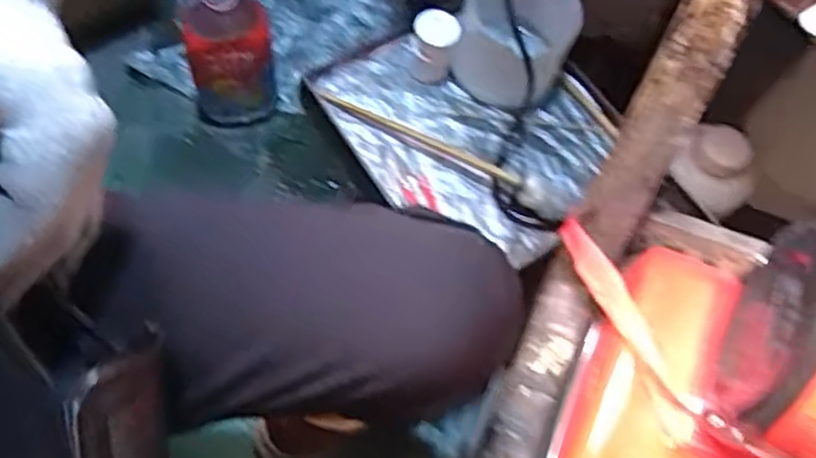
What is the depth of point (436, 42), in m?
0.610
